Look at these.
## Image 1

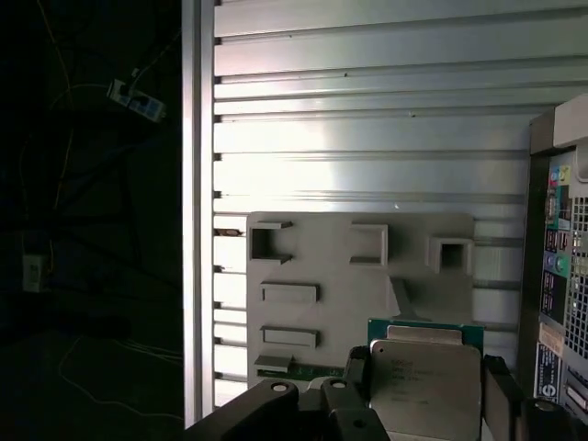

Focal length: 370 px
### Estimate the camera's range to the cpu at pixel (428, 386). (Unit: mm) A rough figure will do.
153

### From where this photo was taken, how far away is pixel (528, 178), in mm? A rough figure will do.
307

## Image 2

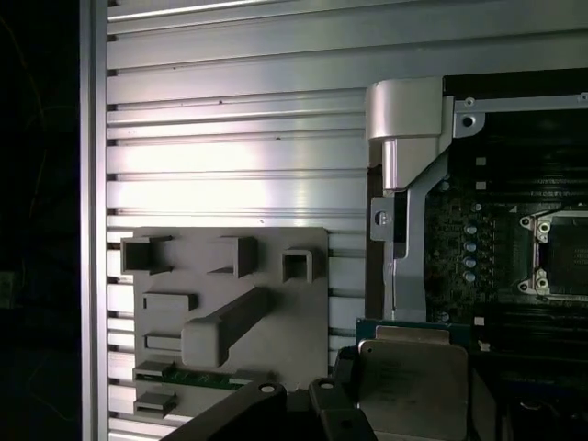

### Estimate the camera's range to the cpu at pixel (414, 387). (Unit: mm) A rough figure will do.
121

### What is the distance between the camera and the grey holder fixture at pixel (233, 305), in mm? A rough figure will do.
294

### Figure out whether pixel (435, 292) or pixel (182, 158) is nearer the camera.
pixel (435, 292)

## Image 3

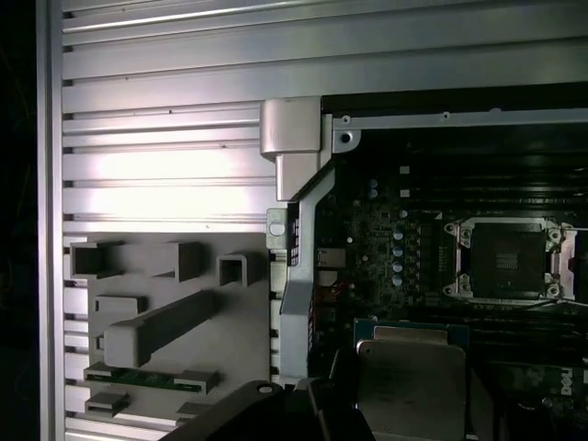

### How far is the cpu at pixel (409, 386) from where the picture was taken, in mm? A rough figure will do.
121

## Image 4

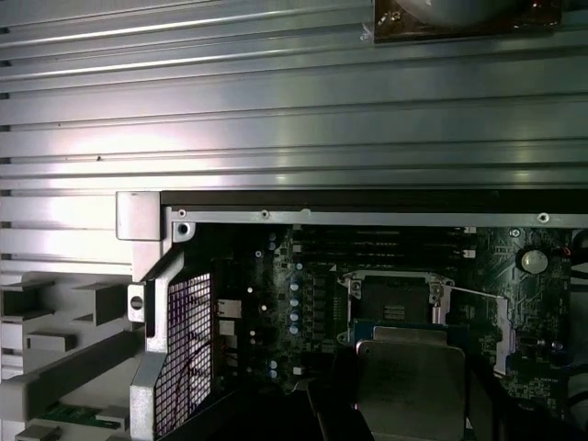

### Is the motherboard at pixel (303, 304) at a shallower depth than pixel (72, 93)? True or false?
True.

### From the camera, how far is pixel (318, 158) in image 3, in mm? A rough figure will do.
197

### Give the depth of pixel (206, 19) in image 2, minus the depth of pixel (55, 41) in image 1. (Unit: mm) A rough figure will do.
-939

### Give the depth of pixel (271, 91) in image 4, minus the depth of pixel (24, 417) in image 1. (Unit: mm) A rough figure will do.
-1128

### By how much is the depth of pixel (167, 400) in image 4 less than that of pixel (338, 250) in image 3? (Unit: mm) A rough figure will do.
74

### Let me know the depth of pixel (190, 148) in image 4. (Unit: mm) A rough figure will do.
395

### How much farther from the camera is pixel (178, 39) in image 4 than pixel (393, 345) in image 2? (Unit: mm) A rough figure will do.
275

